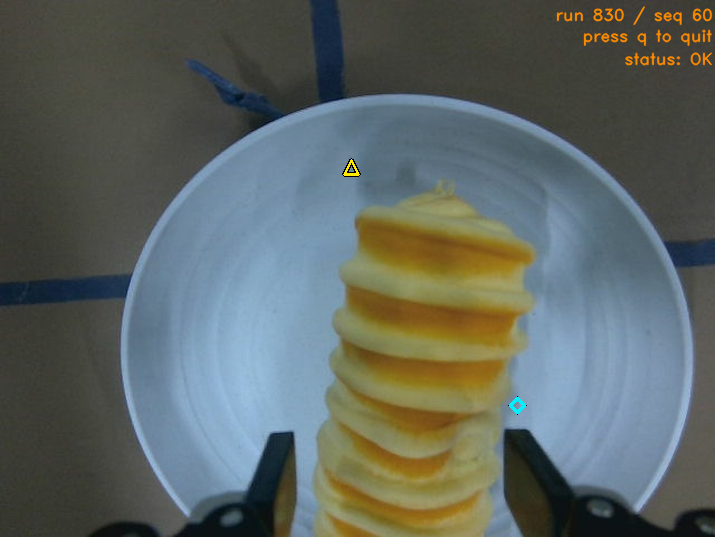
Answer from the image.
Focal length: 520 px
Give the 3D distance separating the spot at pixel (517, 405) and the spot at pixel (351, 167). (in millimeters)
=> About 115 millimeters, straight-line.
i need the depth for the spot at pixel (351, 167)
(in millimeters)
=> It's 181 millimeters away.
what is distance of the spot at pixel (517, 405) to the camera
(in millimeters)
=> About 208 millimeters from the camera.
